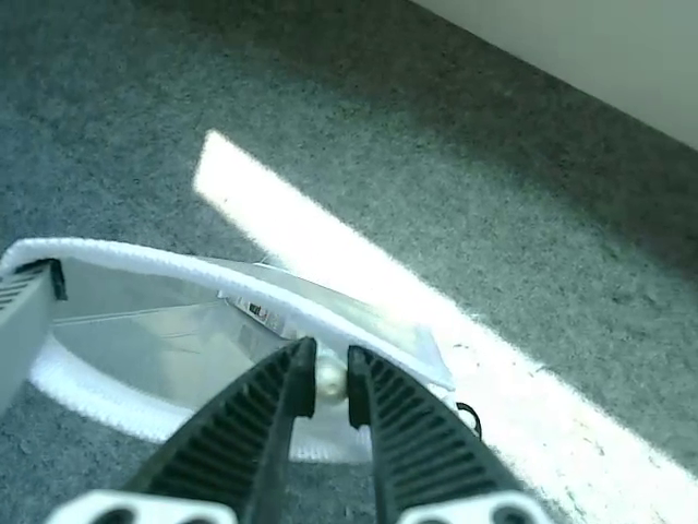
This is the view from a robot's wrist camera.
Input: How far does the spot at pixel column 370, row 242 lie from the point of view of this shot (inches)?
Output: 13.7 in
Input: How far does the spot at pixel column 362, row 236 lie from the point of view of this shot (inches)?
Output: 13.8 in
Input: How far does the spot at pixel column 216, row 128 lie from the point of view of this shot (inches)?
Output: 15.5 in
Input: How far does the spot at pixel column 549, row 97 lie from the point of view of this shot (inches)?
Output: 15.4 in
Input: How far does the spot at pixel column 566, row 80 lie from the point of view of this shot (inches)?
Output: 15.6 in
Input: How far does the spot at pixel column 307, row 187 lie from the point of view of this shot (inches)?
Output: 14.5 in
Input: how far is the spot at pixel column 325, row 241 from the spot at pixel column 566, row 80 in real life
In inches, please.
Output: 9.3 in
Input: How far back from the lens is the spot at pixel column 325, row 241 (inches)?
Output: 13.7 in
